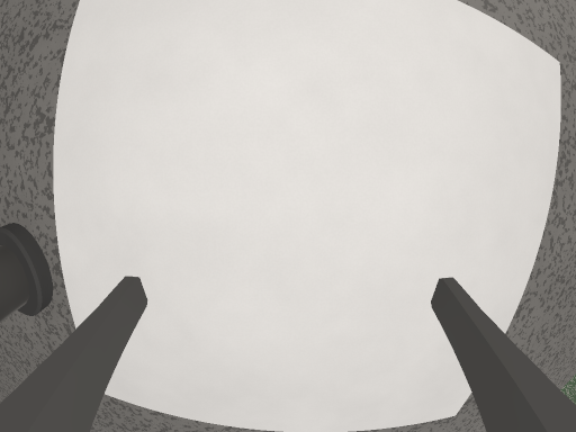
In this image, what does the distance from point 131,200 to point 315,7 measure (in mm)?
105

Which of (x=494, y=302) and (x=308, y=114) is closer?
(x=308, y=114)

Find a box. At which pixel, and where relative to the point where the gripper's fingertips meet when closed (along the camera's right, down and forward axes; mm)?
(299, 198), offset (4, -33, 14)

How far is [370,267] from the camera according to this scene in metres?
0.108

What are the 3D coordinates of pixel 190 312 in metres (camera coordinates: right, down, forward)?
(-0.043, 0.042, 0.112)

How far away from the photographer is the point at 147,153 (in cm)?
9.6

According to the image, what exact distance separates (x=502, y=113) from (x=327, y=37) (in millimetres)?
85

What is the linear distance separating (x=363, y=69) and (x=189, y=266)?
0.336 feet

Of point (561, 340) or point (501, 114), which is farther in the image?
point (561, 340)

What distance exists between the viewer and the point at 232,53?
0.088m

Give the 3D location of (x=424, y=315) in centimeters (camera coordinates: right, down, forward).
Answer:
(6.5, 4.7, 11.5)

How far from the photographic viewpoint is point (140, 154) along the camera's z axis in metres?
0.096

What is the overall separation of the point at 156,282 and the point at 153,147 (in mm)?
57

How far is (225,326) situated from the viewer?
0.114 meters

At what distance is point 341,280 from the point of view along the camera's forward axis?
109 millimetres

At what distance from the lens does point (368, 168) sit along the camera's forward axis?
99mm

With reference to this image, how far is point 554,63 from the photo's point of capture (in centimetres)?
8.5
